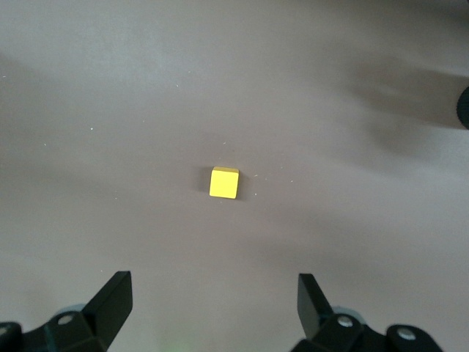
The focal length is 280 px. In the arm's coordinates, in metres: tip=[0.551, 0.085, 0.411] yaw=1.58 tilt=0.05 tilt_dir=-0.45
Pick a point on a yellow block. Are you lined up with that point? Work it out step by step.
Yellow block: at (223, 182)
Where the gripper would land: (232, 178)
Error right in the image ≈ -0.016 m
Error up in the image ≈ -0.008 m
Image right, in the arm's axes = (cos(yaw), sin(yaw)) = (cos(1.58), sin(1.58)) = (-0.009, 1.000)
Image up, in the arm's axes = (-sin(yaw), cos(yaw)) = (-1.000, -0.009)
Move = error right · image right + error up · image up = -0.016 · (-0.009, 1.000) + (-0.008) · (-1.000, -0.009) = (0.008, -0.016) m
Goal = tip + move = (0.551, 0.085) + (0.008, -0.016) = (0.559, 0.069) m
Length of the move = √(0.008² + (-0.016)²) = 0.018 m
Lined up (within 0.02 m)? 0.018 < 0.02, so yes
